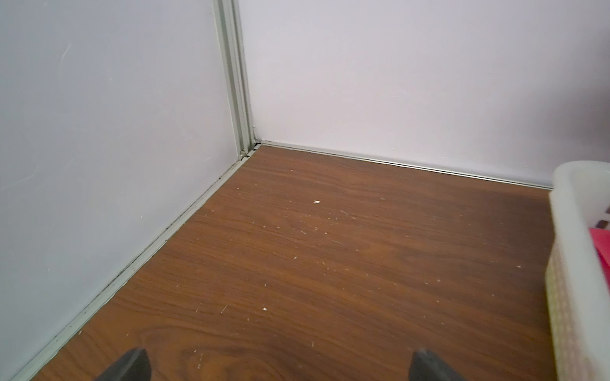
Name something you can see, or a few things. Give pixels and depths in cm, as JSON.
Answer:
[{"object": "basket wall", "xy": [572, 285], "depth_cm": 16.6}]

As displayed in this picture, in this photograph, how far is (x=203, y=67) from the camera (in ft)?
1.364

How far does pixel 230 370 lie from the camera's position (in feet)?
0.687

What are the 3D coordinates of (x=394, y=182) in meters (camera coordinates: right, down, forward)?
(0.141, -0.009, 0.437)

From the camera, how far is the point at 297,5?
43.1 cm

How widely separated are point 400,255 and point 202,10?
0.430m

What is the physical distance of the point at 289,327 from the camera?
0.242m

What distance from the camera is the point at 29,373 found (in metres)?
0.210

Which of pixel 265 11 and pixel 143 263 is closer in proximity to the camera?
pixel 143 263

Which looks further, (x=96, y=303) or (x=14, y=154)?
(x=96, y=303)

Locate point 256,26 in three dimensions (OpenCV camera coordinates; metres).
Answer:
(-0.087, -0.267, 0.466)

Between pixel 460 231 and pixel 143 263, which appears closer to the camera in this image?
pixel 143 263

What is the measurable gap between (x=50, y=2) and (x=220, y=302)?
12.05 inches

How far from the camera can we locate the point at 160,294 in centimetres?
26.6

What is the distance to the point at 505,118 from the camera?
42.1cm

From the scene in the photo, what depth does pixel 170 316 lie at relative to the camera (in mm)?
246

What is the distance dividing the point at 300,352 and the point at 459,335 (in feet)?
0.474

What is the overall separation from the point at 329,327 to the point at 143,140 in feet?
1.032
